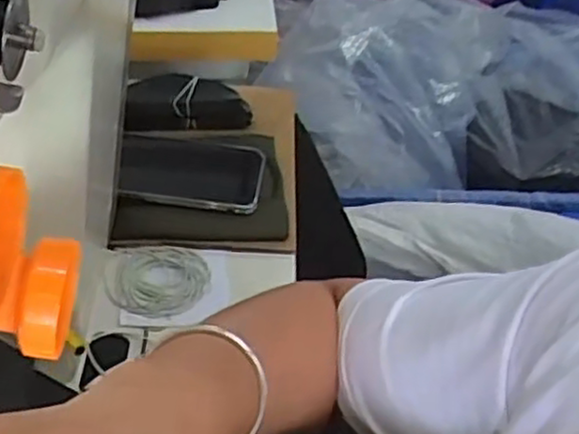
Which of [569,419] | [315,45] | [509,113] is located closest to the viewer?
[569,419]

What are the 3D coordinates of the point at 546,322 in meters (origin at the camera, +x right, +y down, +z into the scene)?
(0.111, 0.046, 0.322)

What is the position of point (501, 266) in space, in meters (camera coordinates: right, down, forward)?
(0.269, 0.063, 0.946)

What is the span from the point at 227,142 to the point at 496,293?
1.202 ft

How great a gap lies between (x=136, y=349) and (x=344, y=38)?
49.7 centimetres

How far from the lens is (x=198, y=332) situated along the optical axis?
0.364m

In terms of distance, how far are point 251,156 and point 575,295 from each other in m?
0.404

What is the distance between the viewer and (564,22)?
1.237 meters

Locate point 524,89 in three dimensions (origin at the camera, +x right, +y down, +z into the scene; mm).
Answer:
(384, -208, 1218)

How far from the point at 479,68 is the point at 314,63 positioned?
370 mm

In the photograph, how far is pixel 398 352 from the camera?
0.384 metres

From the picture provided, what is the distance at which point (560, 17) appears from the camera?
1237 millimetres

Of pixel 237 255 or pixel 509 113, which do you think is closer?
pixel 237 255

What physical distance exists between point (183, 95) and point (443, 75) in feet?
1.515

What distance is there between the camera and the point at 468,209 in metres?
0.937

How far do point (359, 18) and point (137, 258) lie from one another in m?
0.447

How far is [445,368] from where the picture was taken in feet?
1.180

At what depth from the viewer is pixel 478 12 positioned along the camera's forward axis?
98.8 centimetres

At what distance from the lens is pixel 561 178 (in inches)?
40.70

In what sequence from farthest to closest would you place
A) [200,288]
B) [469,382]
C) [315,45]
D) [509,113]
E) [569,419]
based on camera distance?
1. [509,113]
2. [315,45]
3. [200,288]
4. [469,382]
5. [569,419]

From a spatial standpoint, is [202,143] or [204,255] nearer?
[204,255]

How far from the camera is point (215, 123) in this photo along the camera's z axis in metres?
0.709

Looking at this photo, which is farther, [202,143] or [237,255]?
[202,143]
